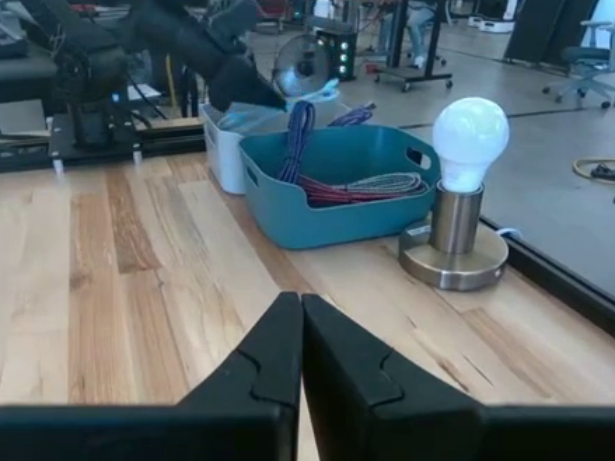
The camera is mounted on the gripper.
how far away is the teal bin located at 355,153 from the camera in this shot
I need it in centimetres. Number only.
55.8
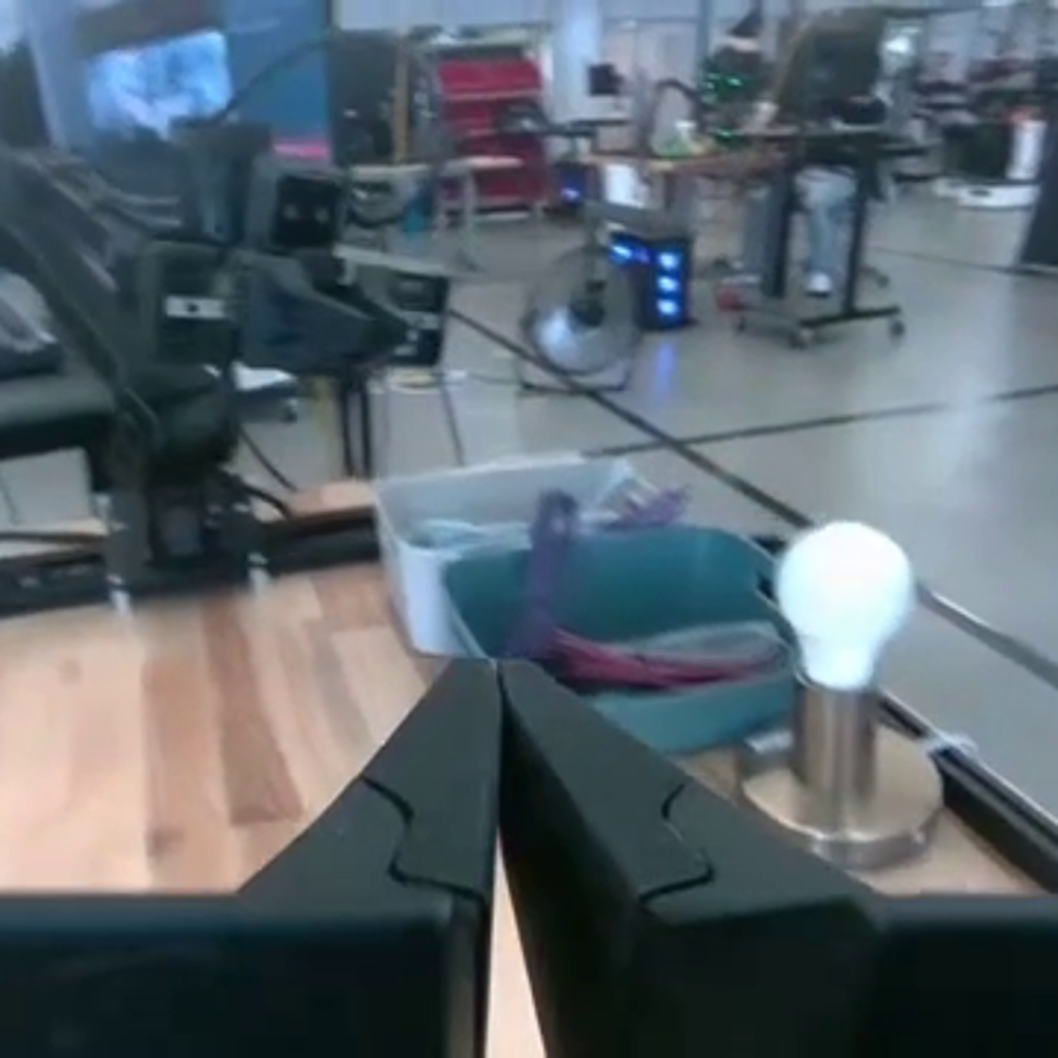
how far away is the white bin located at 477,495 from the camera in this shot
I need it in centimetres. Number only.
73.6
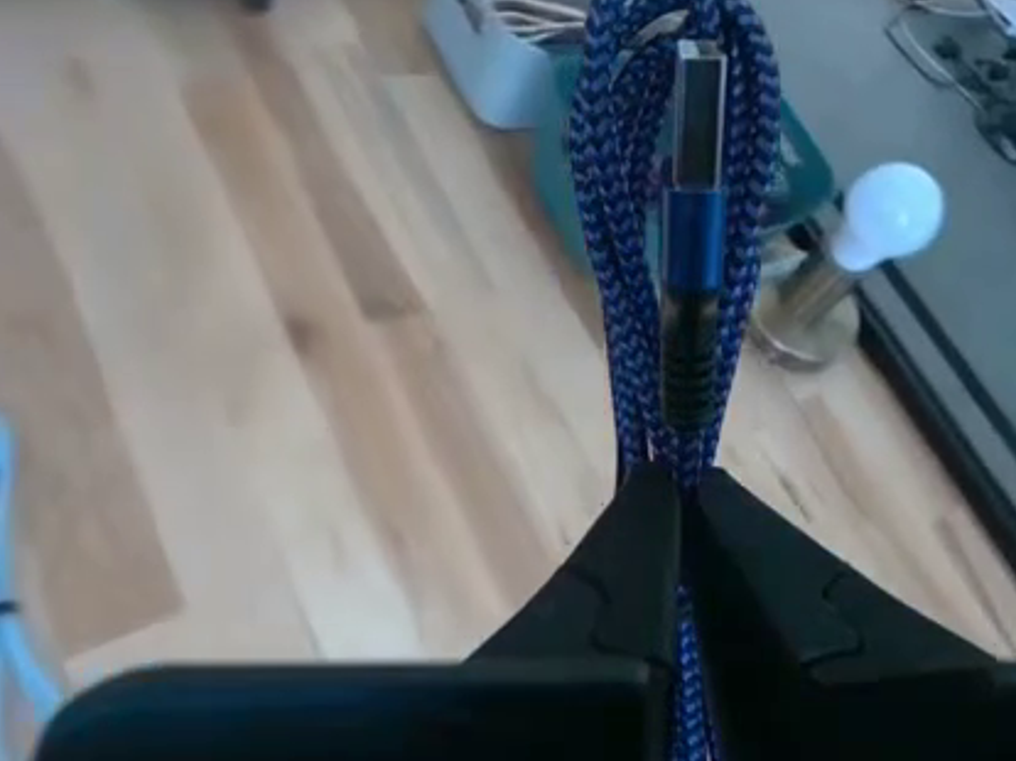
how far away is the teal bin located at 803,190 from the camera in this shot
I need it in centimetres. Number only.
55.2
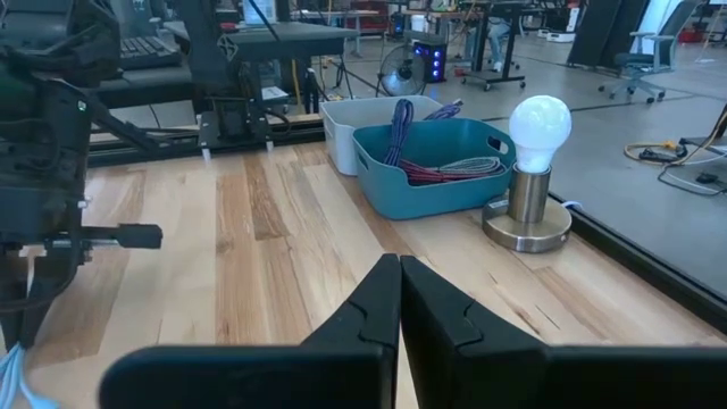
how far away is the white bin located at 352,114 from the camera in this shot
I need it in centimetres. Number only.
64.2
